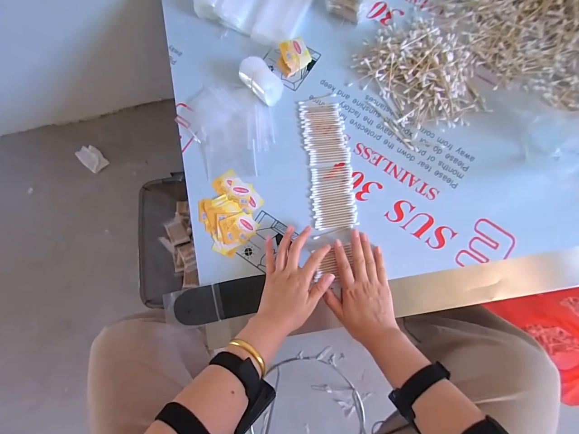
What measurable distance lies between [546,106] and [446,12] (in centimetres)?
25.2

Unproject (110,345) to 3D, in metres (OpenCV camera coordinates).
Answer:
(-0.302, 0.217, 0.478)

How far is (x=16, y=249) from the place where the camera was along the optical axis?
109.0 centimetres

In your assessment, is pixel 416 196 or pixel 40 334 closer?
pixel 416 196

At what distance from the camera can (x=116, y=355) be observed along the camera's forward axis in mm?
473

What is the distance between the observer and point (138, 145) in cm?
107.6

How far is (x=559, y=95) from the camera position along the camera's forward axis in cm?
49.2

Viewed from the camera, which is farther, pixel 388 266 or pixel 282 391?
pixel 282 391

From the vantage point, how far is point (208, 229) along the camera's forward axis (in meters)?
0.512

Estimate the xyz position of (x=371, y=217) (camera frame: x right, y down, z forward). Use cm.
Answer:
(14.3, 0.1, 49.7)

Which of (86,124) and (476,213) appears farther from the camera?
(86,124)

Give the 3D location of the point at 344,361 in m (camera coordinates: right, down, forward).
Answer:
(0.170, 0.451, 0.886)

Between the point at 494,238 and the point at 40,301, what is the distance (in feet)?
5.292

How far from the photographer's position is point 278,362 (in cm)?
88.7

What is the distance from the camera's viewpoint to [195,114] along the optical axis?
54.9 centimetres

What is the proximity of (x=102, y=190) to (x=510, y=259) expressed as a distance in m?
1.207

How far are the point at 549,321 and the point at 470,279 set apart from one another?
0.221 meters

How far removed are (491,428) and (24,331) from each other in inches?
67.04

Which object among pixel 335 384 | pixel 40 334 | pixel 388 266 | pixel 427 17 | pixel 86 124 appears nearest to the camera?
pixel 388 266

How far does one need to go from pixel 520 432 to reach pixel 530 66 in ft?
1.894

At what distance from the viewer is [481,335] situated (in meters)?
0.457

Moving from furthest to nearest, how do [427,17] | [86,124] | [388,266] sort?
[86,124] > [427,17] > [388,266]

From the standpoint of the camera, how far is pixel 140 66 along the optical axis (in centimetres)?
104.0
